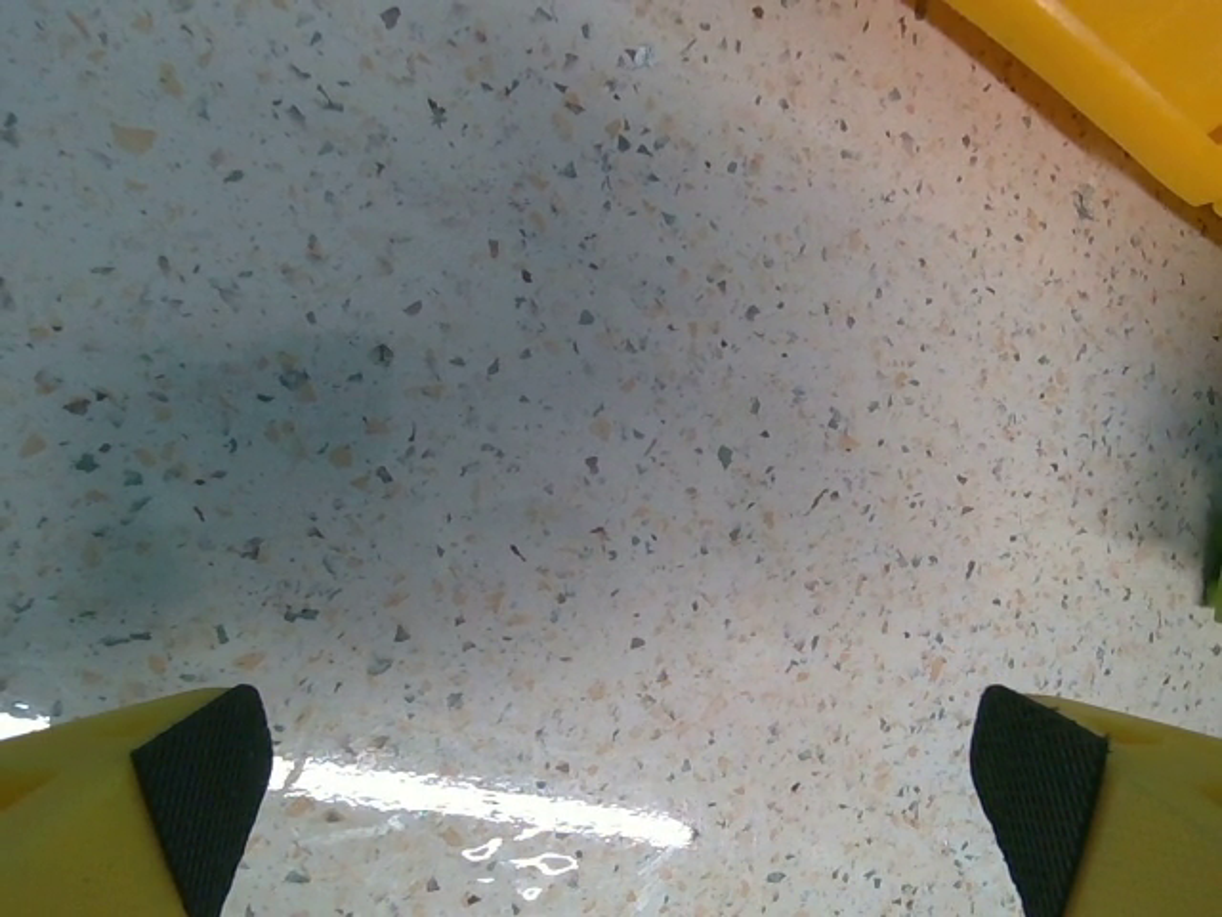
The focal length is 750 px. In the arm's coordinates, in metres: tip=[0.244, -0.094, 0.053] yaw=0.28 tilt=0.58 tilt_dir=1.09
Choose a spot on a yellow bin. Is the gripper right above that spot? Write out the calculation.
Yellow bin: pixel (1135, 62)
Spot straight below the gripper: (521, 634)
Gap right in the picture ~ 0.105 m
Gap up in the picture ~ 0.103 m
Picture right, in the arm's axes = (cos(yaw), sin(yaw)) = (cos(0.28), sin(0.28)) = (0.961, 0.276)
Picture up, in the arm's axes = (-sin(yaw), cos(yaw)) = (-0.276, 0.961)
Move = gap right * picture right + gap up * picture up = 0.105 * (0.961, 0.276) + 0.103 * (-0.276, 0.961) = (0.072, 0.128) m
Goal = tip + move = (0.244, -0.094) + (0.072, 0.128) = (0.316, 0.034) m
Distance to move = sqrt(0.072**2 + 0.128**2) = 0.147 m
Lined up (within 0.02 m)? 0.147 >= 0.02, so no
